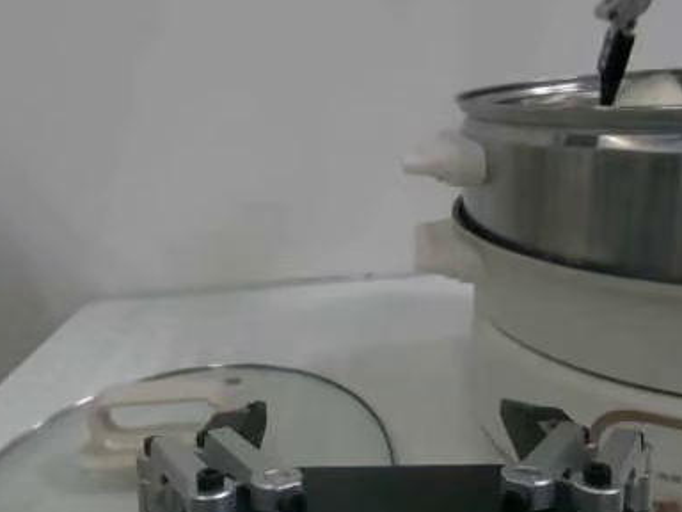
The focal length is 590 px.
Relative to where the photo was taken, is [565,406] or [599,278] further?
[565,406]

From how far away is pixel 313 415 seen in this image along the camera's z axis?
1.403ft

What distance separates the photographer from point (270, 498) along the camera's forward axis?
0.524ft

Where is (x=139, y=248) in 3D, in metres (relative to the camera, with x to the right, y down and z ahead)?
(-0.233, -0.009, 0.681)

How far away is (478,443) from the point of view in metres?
0.39

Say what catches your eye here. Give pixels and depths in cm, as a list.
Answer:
- cover (31, 504): 36.4 cm

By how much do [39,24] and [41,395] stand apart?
0.37 metres

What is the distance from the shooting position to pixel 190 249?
0.68 metres

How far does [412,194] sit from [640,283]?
1.373ft

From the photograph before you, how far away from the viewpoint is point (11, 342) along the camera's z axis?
2.371 feet

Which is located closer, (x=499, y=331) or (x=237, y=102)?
(x=499, y=331)

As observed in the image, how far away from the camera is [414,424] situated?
41.2 centimetres

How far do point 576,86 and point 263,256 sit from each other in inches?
15.07

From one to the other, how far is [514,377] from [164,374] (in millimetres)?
311

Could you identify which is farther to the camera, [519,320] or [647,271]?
[519,320]

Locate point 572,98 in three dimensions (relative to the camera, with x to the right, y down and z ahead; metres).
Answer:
(0.176, -0.119, 0.440)

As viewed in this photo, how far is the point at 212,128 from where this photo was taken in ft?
2.08

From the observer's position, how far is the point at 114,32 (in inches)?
23.76
